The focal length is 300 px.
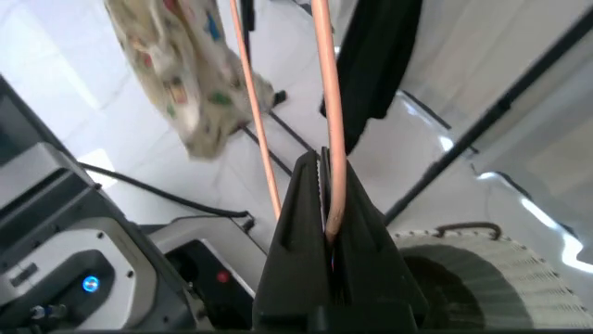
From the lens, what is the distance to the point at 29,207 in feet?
1.170

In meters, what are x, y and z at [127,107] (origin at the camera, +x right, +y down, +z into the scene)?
(-0.738, -0.265, 1.331)

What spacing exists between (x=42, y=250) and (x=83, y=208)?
2.36 inches

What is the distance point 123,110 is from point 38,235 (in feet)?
3.633

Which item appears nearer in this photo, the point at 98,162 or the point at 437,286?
the point at 437,286

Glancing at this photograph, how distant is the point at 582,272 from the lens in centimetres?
113.3

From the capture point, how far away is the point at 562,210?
3.819ft

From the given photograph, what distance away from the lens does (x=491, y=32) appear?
1.087 meters

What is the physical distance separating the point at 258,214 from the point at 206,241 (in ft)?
1.130

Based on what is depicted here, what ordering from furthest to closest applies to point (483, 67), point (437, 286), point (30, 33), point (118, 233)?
point (30, 33), point (483, 67), point (437, 286), point (118, 233)

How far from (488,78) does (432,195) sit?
1.697 feet

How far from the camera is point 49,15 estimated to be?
1.562 meters

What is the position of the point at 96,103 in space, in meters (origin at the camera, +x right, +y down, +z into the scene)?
(-0.874, -0.282, 1.327)

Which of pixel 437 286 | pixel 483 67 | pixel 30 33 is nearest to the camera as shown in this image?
pixel 437 286

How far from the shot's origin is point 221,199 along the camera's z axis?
1169 mm

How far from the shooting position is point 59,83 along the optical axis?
4.498 feet

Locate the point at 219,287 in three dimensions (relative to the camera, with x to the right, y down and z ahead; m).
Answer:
(-0.192, 0.315, 0.781)

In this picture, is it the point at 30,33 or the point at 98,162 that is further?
the point at 30,33

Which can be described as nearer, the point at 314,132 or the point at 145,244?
the point at 145,244

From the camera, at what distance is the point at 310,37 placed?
165.5 cm

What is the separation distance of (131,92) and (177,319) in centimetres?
132.0

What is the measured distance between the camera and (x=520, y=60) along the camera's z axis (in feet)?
3.359

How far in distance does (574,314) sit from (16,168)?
1.081m
